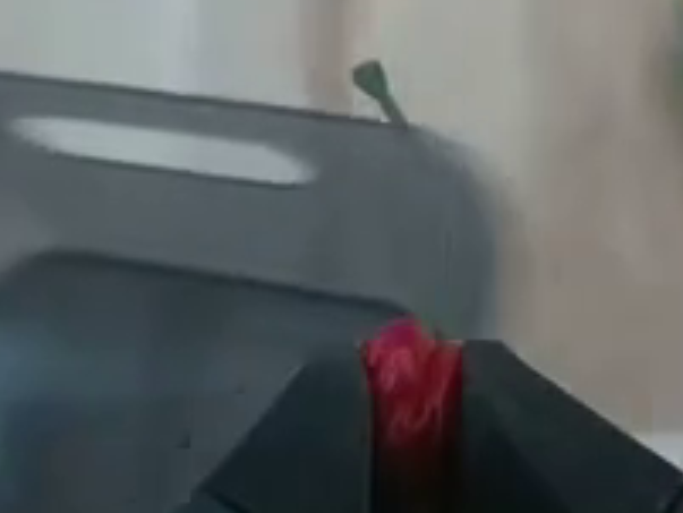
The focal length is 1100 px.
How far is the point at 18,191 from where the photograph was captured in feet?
0.781

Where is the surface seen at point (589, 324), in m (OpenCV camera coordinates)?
(0.055, 0.015, 0.251)

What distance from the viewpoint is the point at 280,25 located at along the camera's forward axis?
0.285 meters

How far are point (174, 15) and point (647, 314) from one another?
0.466 ft

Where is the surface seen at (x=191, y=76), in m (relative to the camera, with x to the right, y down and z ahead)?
(-0.039, -0.047, 0.284)

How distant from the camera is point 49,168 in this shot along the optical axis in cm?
22.7

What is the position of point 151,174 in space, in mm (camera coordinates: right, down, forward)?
(-38, -17, 220)

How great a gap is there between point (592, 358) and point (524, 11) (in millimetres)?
89

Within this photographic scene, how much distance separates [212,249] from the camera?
251 millimetres

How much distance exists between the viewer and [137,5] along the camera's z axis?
29.3 centimetres

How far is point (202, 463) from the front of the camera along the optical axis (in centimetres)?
25.2

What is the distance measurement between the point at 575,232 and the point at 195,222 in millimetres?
88

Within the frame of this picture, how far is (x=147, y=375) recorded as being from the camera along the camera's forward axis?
260 millimetres

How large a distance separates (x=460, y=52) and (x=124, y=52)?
0.088 m

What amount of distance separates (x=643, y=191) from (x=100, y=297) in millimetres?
131

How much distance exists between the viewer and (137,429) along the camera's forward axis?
10.09 inches

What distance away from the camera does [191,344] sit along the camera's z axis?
0.854 ft

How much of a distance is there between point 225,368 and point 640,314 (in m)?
0.095
